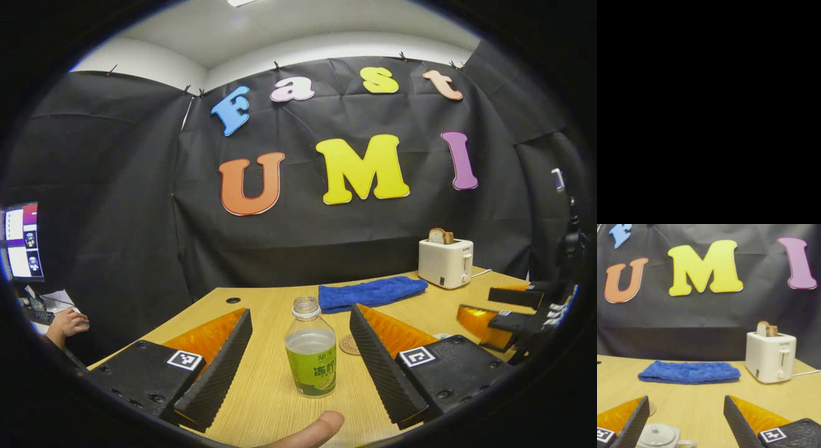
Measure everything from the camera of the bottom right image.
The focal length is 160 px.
[request] How far from the blue towel at (689,371) is the teapot at (663,441)?
[reply] about 37.3 centimeters
[request] Where along the depth axis is pixel (816,305), counting from the camera?
[reply] about 53.6 centimeters
[request] For this image, is the blue towel at (689,371) less than 20 centimeters away from the camera? Yes or no?
[reply] no
[request] What's the depth of the teapot at (663,441) in this frame?
[reply] about 13.5 centimeters
